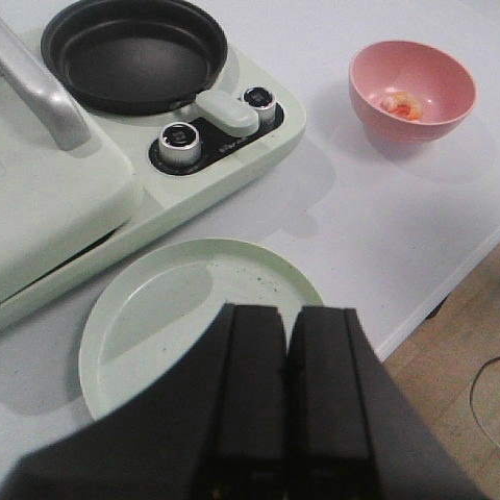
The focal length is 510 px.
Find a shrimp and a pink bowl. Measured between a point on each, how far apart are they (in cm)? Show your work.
Shrimp: pixel (401, 104), depth ≈ 57.5 cm
Pink bowl: pixel (392, 67), depth ≈ 58.0 cm
Difference in the image plane ≈ 4.4 cm
Depth difference = 58.0 − 57.5 = 0.5 cm
Straight-line distance = √(difference in the image plane² + depth difference²) = √(4.4² + 0.5²) = 4.4 cm
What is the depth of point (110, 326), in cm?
38.9
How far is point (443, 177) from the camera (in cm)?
53.7
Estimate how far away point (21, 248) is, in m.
0.321
